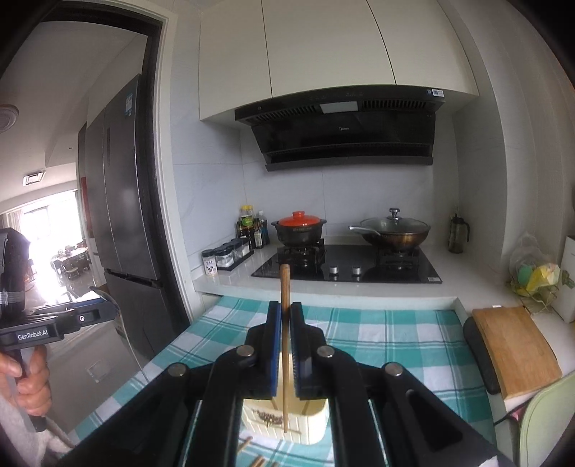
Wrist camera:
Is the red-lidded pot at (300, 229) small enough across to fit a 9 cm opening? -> No.
